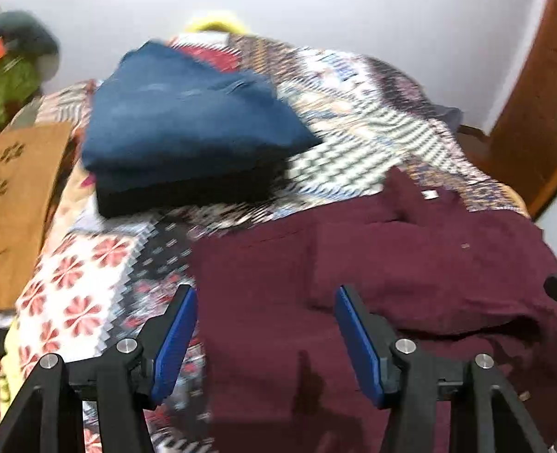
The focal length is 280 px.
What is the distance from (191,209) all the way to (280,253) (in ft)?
0.420

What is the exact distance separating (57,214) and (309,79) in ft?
1.834

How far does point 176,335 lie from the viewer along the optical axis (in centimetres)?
8.7

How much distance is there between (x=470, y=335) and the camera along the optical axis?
22.8 cm

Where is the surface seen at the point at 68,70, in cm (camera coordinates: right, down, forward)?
(-109.5, -81.5, 102.0)

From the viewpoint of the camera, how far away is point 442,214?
375 millimetres

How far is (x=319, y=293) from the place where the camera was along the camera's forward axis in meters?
0.251

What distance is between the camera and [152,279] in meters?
0.251

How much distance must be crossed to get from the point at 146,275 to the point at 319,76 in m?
0.542

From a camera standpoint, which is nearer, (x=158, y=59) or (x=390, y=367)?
(x=390, y=367)

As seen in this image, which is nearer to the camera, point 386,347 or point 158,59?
point 386,347

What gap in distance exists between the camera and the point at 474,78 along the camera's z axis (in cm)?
143.9

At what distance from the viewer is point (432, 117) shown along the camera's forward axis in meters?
0.669

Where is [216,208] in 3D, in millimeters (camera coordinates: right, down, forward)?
(-76, -22, 341)

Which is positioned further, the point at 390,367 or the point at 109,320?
the point at 109,320

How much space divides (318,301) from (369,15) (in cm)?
150.4

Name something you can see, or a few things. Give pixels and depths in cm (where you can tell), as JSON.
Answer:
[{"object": "patterned bedspread", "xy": [358, 115]}, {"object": "maroon shirt", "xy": [404, 271], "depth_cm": 27.4}, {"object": "black garment", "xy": [173, 194], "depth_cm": 30.1}]

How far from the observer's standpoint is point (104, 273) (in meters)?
0.233
